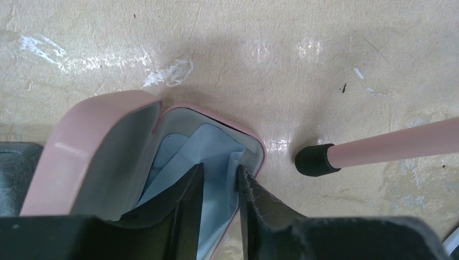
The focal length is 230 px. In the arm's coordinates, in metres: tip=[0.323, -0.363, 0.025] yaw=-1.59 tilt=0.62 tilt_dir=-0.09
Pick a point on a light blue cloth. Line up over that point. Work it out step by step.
Light blue cloth: at (211, 148)
Going straight down, the gripper lands at: (220, 170)
Gap right in the picture ≈ -0.005 m
Gap up in the picture ≈ 0.014 m
Picture right, in the arm's axes = (cos(yaw), sin(yaw)) = (cos(-1.59), sin(-1.59)) = (-0.019, -1.000)
Picture up, in the arm's axes = (-sin(yaw), cos(yaw)) = (1.000, -0.019)
Move = gap right * picture right + gap up * picture up = -0.005 * (-0.019, -1.000) + 0.014 * (1.000, -0.019) = (0.014, 0.005) m
Goal = tip + move = (0.323, -0.363) + (0.014, 0.005) = (0.337, -0.358) m
Length of the move = sqrt(0.014^2 + 0.005^2) = 0.015 m
Lined up already (within 0.02 m)? 0.015 < 0.02, so yes
